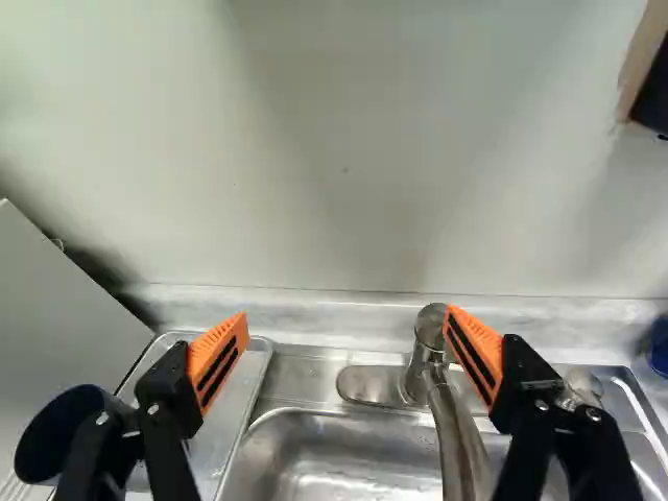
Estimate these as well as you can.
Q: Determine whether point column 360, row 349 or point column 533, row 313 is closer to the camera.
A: point column 533, row 313
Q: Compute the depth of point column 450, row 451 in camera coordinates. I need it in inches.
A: 6.7 inches
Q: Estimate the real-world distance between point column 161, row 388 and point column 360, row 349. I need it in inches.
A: 14.4 inches
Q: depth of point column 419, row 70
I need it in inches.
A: 8.0 inches
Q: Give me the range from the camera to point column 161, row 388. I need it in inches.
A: 4.1 inches
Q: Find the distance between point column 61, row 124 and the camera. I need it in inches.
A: 10.7 inches
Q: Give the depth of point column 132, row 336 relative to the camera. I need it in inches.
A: 16.5 inches
